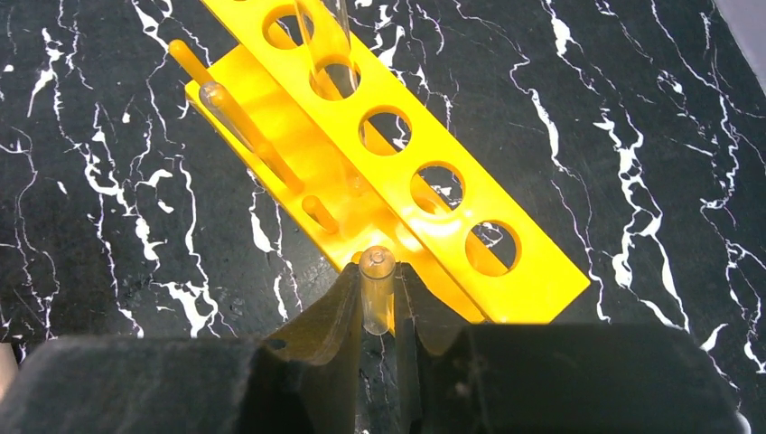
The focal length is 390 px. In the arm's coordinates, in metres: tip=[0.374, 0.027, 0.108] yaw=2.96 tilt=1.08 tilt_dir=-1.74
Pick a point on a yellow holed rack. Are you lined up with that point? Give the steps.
Yellow holed rack: pixel (350, 189)
Spot straight below the gripper: (363, 267)
Gap right in the image ≈ -0.014 m
Gap up in the image ≈ 0.052 m
Image right, in the arm's axes = (cos(yaw), sin(yaw)) = (cos(2.96), sin(2.96)) = (-0.984, 0.181)
Image up, in the arm's axes = (-sin(yaw), cos(yaw)) = (-0.181, -0.984)
Move = gap right × image right + gap up × image up = -0.014 × (-0.984, 0.181) + 0.052 × (-0.181, -0.984) = (0.004, -0.054) m
Goal = tip + move = (0.374, 0.027) + (0.004, -0.054) = (0.378, -0.027) m
Length of the move = √(0.004² + (-0.054)²) = 0.054 m
Lined up (within 0.02 m)? 0.054 ≥ 0.02, so no
